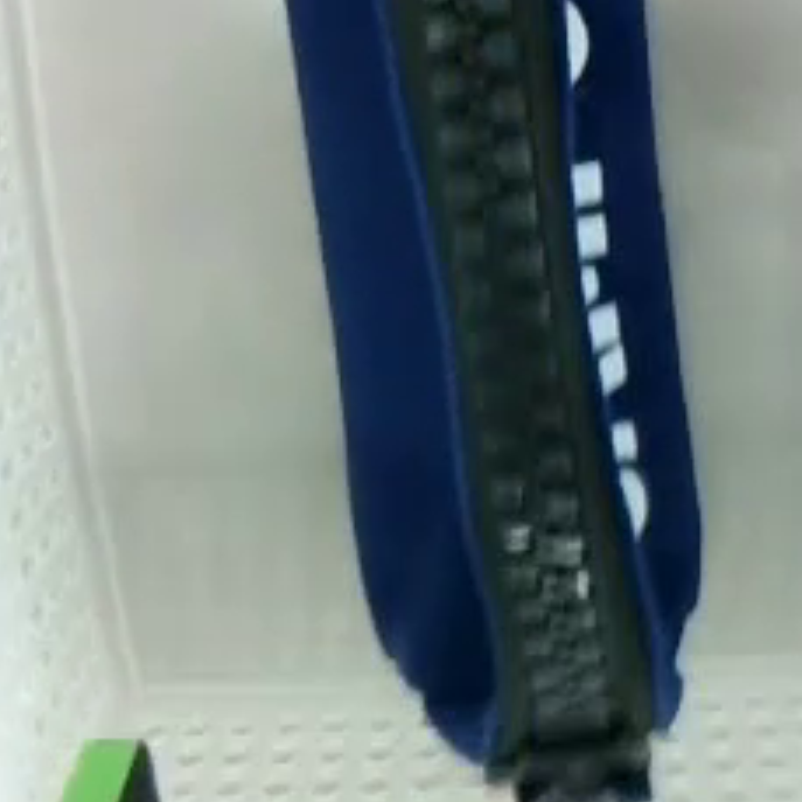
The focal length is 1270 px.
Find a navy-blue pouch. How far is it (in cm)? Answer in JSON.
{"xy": [488, 190], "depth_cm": 18.3}
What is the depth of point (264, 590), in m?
0.312
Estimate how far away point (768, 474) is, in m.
0.302
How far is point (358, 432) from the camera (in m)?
0.278
